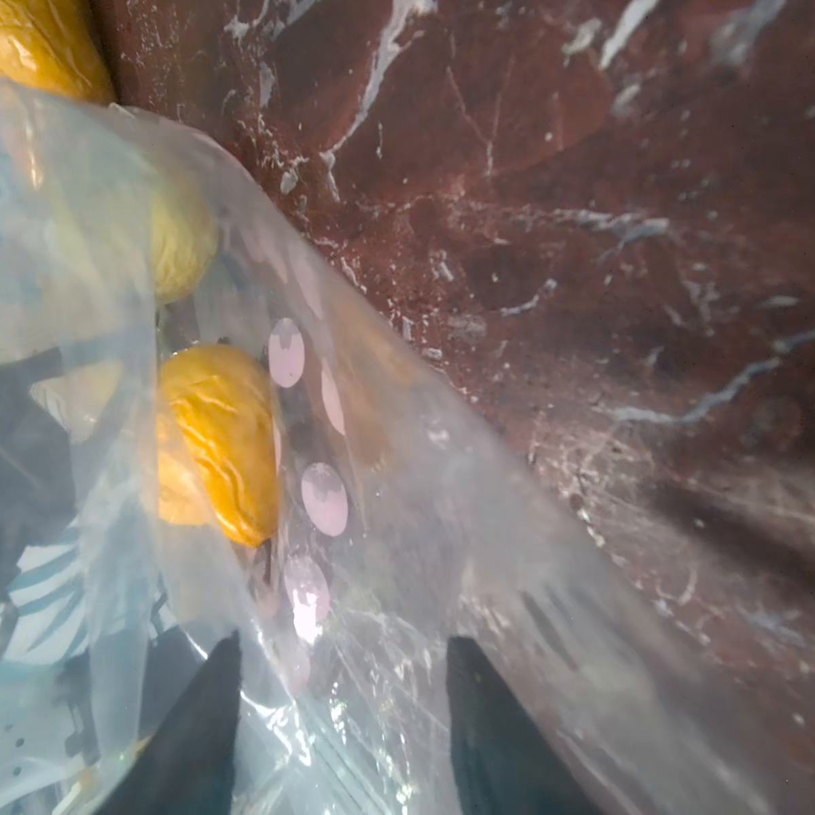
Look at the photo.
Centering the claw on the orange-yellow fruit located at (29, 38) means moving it 18.2 cm to the left and 14.5 cm up.
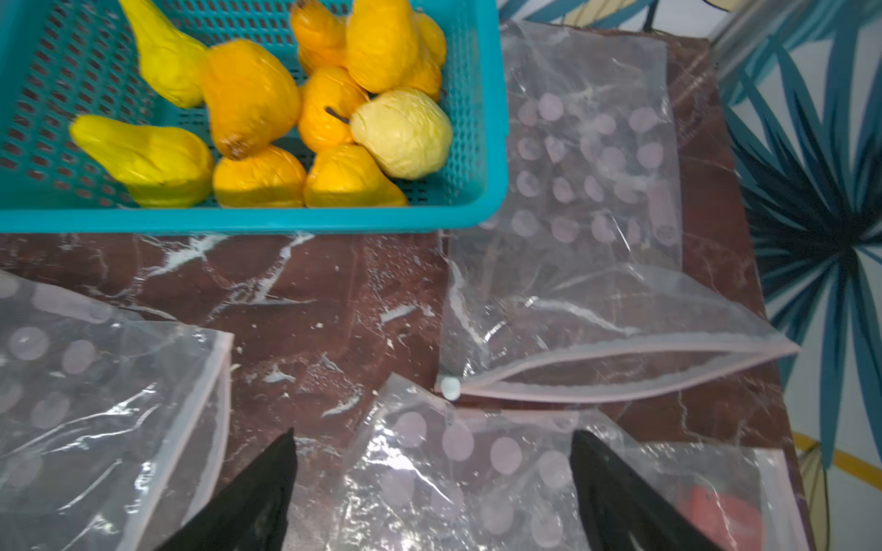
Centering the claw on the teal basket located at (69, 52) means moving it 29.9 cm to the left and 12.4 cm up.
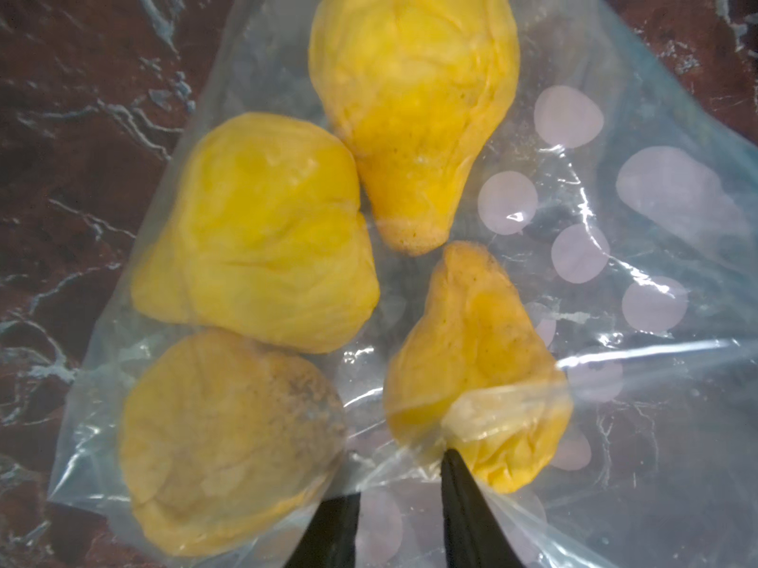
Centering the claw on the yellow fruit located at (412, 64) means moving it 0.3 cm to the right and 9.9 cm up.
